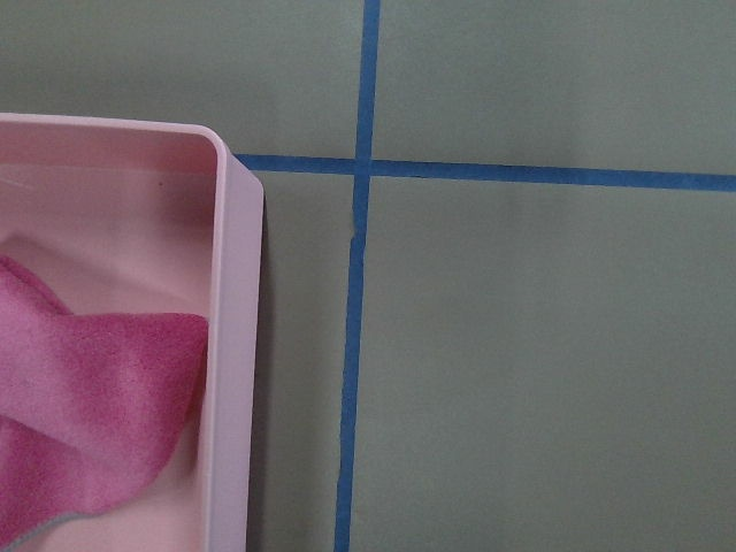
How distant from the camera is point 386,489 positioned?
35.5cm

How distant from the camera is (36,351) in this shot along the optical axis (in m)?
0.305

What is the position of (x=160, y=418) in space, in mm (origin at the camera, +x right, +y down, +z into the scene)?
(-124, 86, 317)

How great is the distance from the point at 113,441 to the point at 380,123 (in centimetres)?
25.3

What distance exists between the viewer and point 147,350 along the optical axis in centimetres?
32.0

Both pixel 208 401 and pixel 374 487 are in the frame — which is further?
pixel 374 487

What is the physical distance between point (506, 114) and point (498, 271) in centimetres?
10.1

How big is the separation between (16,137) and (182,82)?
107mm

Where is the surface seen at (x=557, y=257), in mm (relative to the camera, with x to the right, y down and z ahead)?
(121, -11, 342)

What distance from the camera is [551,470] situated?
1.145 feet

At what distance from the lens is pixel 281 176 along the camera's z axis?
0.349 metres

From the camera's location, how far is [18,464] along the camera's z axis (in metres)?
0.341

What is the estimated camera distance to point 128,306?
14.08 inches

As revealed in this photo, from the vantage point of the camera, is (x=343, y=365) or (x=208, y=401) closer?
(x=208, y=401)

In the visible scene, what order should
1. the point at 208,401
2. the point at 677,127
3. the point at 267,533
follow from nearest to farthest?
the point at 208,401 → the point at 677,127 → the point at 267,533

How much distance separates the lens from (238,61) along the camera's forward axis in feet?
1.136

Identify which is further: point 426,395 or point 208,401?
point 426,395

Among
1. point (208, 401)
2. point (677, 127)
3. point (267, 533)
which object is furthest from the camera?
point (267, 533)

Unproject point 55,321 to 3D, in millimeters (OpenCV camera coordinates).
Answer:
(-182, 27, 308)

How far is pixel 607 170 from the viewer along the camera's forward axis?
338 millimetres

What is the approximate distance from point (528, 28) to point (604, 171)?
0.337 ft

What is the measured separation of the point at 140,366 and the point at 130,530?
0.421 feet

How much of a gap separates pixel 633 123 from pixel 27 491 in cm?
45.5
